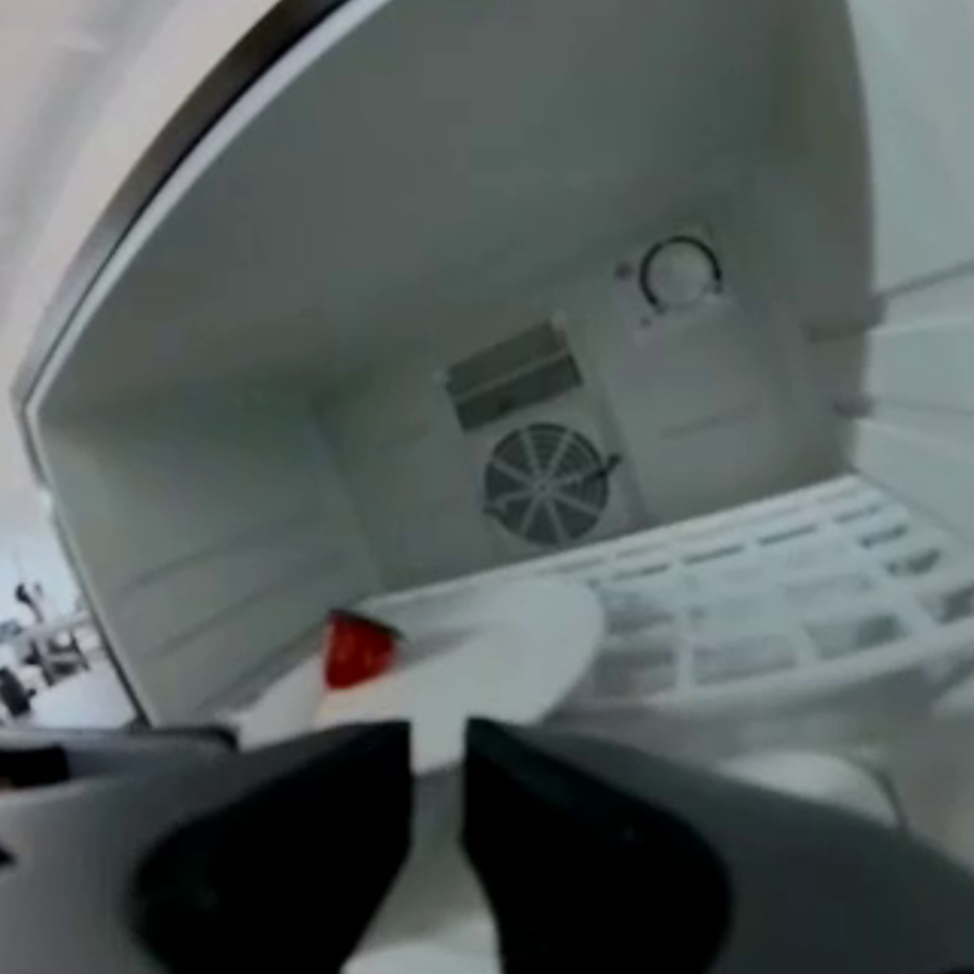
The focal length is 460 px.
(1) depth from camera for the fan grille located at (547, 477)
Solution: 28.7cm
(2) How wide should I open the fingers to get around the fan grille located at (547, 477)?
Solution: 8.1cm
